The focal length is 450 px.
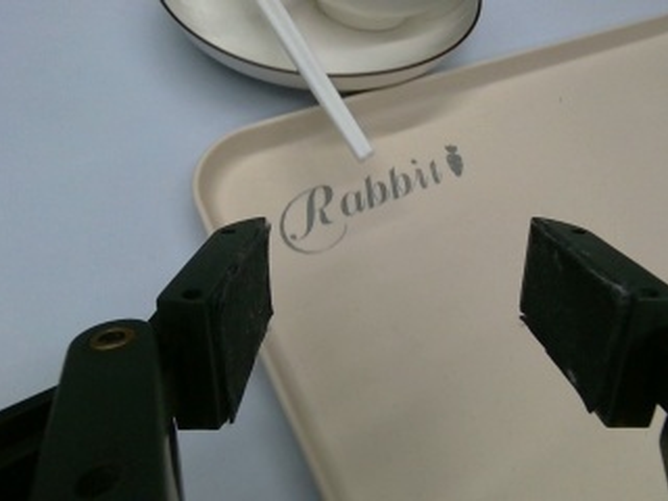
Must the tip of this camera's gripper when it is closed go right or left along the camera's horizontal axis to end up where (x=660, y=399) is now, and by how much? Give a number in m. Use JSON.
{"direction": "right", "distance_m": 0.041}

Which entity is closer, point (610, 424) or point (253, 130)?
point (610, 424)

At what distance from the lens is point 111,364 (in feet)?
0.222

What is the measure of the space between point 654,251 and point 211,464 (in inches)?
8.51

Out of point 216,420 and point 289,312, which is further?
point 289,312

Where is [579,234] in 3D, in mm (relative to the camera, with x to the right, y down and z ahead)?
(52, -3, 93)

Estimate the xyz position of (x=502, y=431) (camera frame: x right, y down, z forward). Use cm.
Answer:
(6.2, 6.7, 16.3)

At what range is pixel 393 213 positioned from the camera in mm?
207

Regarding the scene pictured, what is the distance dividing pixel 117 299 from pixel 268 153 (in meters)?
0.091

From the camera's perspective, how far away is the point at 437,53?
0.222m

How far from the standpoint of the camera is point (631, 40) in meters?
0.290

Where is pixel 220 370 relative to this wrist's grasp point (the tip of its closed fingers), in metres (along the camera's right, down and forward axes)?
(-0.032, 0.025, -0.030)

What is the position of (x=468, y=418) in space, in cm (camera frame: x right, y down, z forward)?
(5.0, 6.2, 16.4)

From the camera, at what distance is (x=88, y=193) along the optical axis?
0.203 m

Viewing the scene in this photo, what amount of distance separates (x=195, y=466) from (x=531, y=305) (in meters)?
0.121

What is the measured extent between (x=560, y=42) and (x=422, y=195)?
0.487 ft

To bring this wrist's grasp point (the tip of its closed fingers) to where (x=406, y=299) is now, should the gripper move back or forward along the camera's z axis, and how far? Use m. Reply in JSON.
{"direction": "forward", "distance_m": 0.079}

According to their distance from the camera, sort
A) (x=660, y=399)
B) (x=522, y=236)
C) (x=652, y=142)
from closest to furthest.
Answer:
(x=660, y=399) < (x=522, y=236) < (x=652, y=142)

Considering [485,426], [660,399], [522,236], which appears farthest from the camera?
[522,236]

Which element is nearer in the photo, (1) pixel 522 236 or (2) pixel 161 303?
(2) pixel 161 303

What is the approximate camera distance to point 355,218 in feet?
0.668

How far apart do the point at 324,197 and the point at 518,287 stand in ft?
0.312

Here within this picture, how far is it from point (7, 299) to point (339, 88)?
163 mm

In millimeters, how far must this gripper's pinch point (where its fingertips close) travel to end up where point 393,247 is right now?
92

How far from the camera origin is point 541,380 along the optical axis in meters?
0.173

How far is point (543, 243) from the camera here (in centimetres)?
9.4

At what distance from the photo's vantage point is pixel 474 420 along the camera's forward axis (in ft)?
0.537
